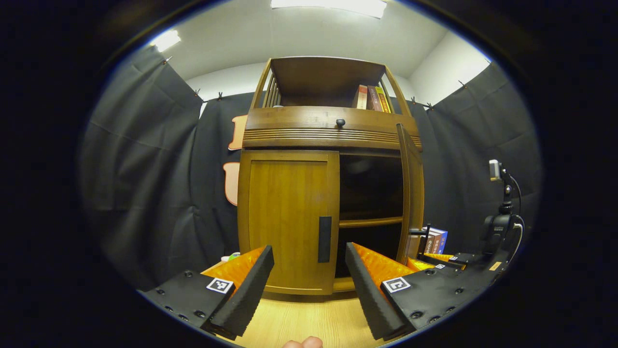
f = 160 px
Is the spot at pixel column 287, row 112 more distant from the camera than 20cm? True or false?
True.
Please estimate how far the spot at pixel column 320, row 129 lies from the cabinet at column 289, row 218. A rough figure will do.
Around 28cm.
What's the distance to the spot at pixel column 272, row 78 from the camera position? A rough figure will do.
Around 64cm.
